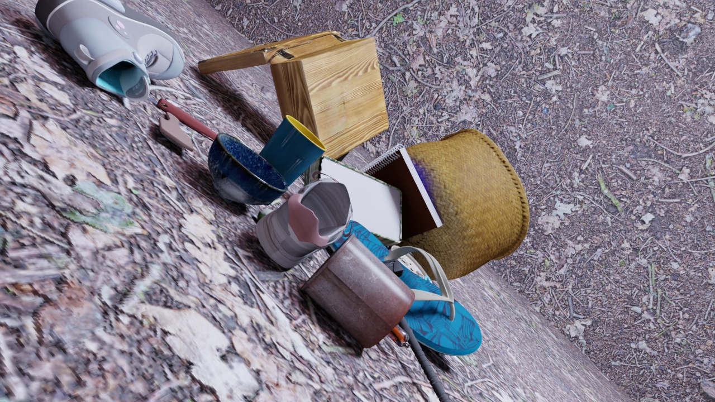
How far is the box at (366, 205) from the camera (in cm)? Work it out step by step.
Edge pixels: (308, 168), (401, 239)
Physical size across the line of sight ≈ 21.0 cm
Size in pixels = √((401 − 308)² + (239 − 168)²) = 117 px
Focal length ≈ 510 px
Depth = focal length × physical size / size in pixels = 510 × 21.0 / 117 = 91.5 cm
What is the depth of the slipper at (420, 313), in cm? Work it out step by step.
Edge pixels: (339, 238), (474, 351)
Physical size across the line of sight ≈ 27.0 cm
Size in pixels = √((474 − 339)² + (351 − 238)²) = 176 px
Depth = focal length × physical size / size in pixels = 510 × 27.0 / 176 = 78.2 cm
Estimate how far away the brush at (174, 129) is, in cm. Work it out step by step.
Edge pixels: (162, 117), (191, 151)
Physical size across the line of sight ≈ 6.2 cm
Size in pixels = √((191 − 162)² + (151 − 117)²) = 45 px
Depth = focal length × physical size / size in pixels = 510 × 6.2 / 45 = 70.3 cm
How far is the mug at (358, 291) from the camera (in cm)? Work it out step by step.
Edge pixels: (326, 259), (396, 325)
Physical size across the line of sight ≈ 11.6 cm
Size in pixels = √((396 − 326)² + (325 − 259)²) = 96 px
Depth = focal length × physical size / size in pixels = 510 × 11.6 / 96 = 61.6 cm
